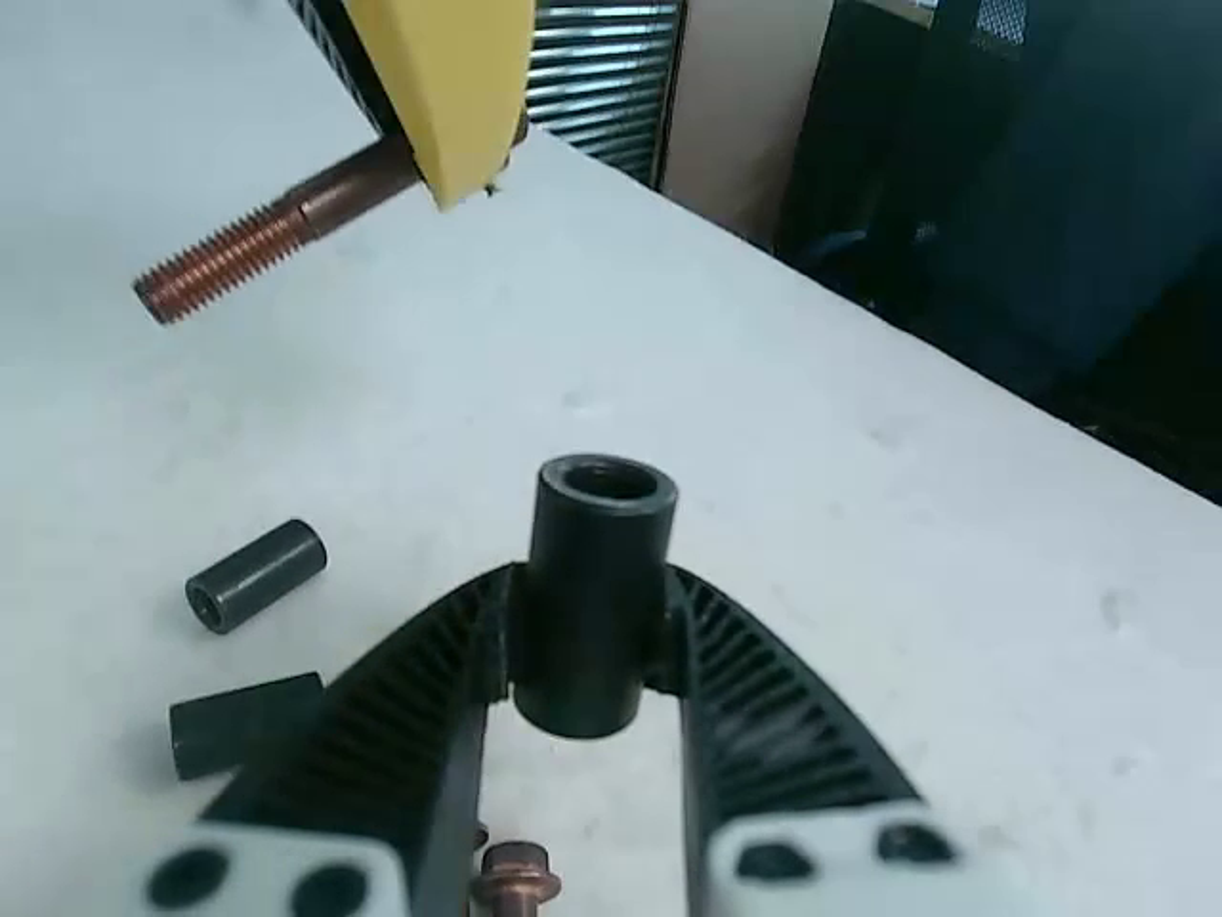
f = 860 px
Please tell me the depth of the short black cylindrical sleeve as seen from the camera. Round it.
5 in.
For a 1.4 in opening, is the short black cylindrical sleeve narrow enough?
Yep.
